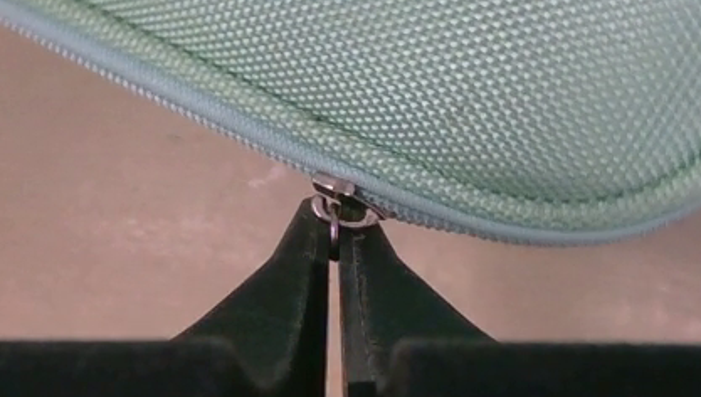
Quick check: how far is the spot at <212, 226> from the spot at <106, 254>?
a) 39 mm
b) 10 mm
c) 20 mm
a)
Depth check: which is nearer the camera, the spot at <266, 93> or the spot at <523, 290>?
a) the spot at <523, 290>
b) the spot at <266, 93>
b)
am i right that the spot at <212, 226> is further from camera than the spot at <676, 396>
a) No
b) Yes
b)
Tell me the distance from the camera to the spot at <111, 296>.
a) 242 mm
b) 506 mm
a)
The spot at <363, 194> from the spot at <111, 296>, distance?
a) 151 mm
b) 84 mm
a)
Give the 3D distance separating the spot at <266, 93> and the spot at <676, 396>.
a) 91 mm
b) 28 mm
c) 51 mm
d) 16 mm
a)
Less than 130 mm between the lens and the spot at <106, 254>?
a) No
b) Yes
a)
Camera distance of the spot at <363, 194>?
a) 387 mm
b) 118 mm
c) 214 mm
b)
